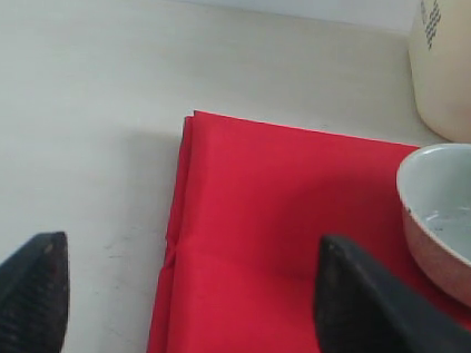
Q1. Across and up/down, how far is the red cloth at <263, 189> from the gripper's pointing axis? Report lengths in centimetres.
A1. The gripper should go 4.7cm right and 10.1cm down.

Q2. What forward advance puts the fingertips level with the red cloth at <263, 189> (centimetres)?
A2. Around 23.6cm to go.

